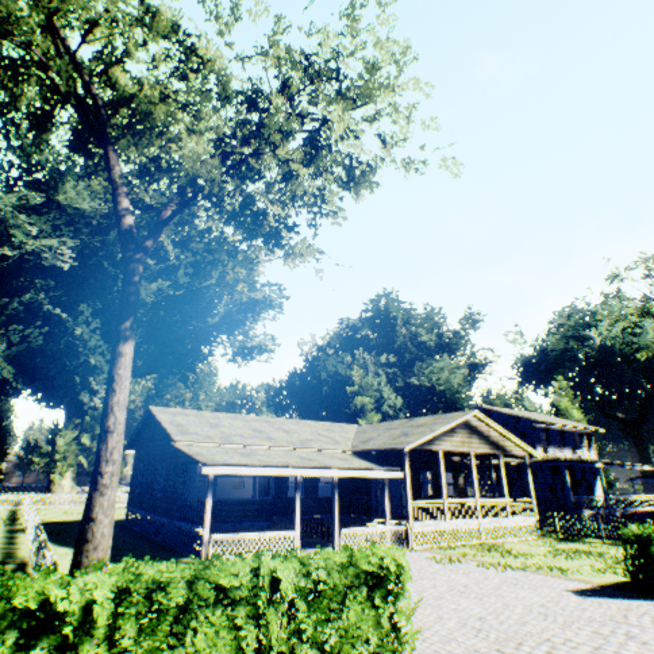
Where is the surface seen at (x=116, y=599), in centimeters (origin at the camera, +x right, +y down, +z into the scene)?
(-277, 355, 573)

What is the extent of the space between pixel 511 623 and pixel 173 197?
1398 centimetres

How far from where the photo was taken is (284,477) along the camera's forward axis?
78.2ft

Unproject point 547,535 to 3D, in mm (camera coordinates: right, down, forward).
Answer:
(13217, 12498, 27955)

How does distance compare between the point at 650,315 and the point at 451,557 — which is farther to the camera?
the point at 650,315

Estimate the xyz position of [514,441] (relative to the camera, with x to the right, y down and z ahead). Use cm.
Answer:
(1103, 670, 2704)

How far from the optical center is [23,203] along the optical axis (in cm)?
3523

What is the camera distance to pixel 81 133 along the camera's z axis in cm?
1387

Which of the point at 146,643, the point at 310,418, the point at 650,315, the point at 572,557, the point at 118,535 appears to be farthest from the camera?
the point at 310,418

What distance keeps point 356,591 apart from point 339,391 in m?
52.5

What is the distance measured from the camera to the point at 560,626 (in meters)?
10.7

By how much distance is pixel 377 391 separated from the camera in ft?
187

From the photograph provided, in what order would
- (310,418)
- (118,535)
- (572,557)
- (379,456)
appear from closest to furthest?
(572,557), (118,535), (379,456), (310,418)

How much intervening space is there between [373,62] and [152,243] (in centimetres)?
1161

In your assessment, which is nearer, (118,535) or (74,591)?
(74,591)

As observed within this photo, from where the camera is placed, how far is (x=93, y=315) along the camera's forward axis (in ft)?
159

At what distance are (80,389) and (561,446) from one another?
1836 inches

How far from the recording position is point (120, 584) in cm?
597

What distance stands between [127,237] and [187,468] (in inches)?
528

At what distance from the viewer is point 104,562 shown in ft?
21.5

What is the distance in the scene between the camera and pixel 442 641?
9430mm

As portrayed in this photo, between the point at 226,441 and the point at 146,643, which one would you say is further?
the point at 226,441

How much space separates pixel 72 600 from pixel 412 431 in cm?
2097
